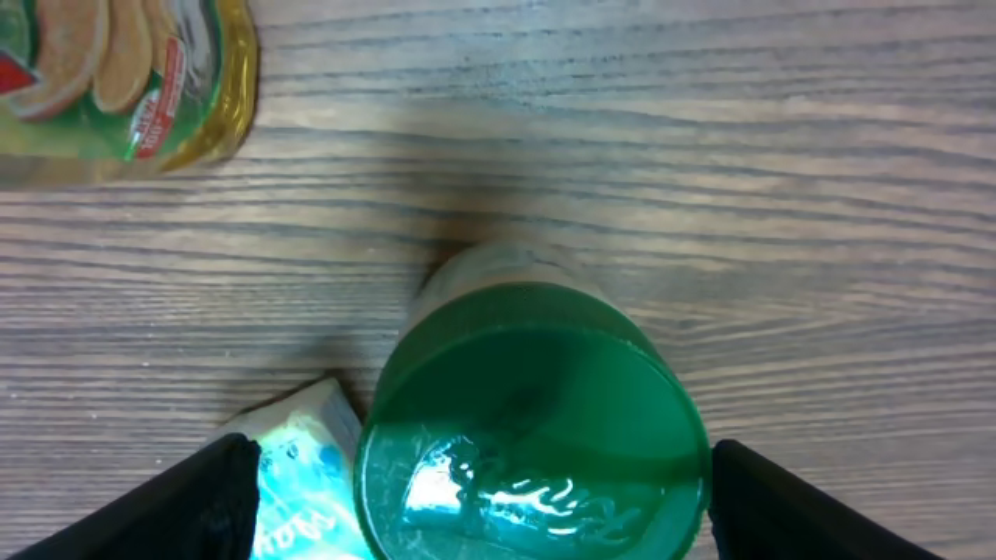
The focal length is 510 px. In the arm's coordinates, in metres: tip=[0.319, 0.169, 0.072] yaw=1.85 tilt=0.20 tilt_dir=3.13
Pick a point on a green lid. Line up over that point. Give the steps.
Green lid: pixel (529, 428)
Where the gripper would land: (492, 462)
Error right in the picture: about 0.006 m
Error up in the picture: about 0.013 m
Picture right, in the arm's axes = (cos(yaw), sin(yaw)) = (cos(1.85), sin(1.85)) = (-0.276, 0.961)
Picture up, in the arm's axes = (-sin(yaw), cos(yaw)) = (-0.961, -0.276)
Move = error right * picture right + error up * picture up = 0.006 * (-0.276, 0.961) + 0.013 * (-0.961, -0.276) = (-0.014, 0.002) m
New position = tip + move = (0.319, 0.169) + (-0.014, 0.002) = (0.305, 0.171) m
Distance to move = sqrt((-0.014)^2 + 0.002^2) = 0.014 m
Already lined up (within 0.02 m)? 0.014 < 0.02, so yes
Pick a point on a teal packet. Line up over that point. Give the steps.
Teal packet: pixel (304, 465)
Where the gripper would land: (492, 462)
Error right in the picture: about -0.053 m
Error up in the picture: about -0.034 m
Picture right, in the arm's axes = (cos(yaw), sin(yaw)) = (cos(1.85), sin(1.85)) = (-0.276, 0.961)
Picture up, in the arm's axes = (-sin(yaw), cos(yaw)) = (-0.961, -0.276)
Move = error right * picture right + error up * picture up = -0.053 * (-0.276, 0.961) + (-0.034) * (-0.961, -0.276) = (0.047, -0.042) m
New position = tip + move = (0.319, 0.169) + (0.047, -0.042) = (0.366, 0.127) m
Distance to move = sqrt(0.047^2 + (-0.042)^2) = 0.063 m
Already lined up (within 0.02 m)? 0.063 >= 0.02, so no
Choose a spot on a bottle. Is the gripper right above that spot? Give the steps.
Bottle: pixel (126, 78)
Where the gripper would land: (492, 462)
Error right in the picture: about -0.071 m
Error up in the picture: about 0.070 m
Picture right, in the arm's axes = (cos(yaw), sin(yaw)) = (cos(1.85), sin(1.85)) = (-0.276, 0.961)
Picture up, in the arm's axes = (-sin(yaw), cos(yaw)) = (-0.961, -0.276)
Move = error right * picture right + error up * picture up = -0.071 * (-0.276, 0.961) + 0.070 * (-0.961, -0.276) = (-0.048, -0.088) m
New position = tip + move = (0.319, 0.169) + (-0.048, -0.088) = (0.271, 0.081) m
Distance to move = sqrt((-0.048)^2 + (-0.088)^2) = 0.100 m
Lined up (within 0.02 m)? 0.100 >= 0.02, so no
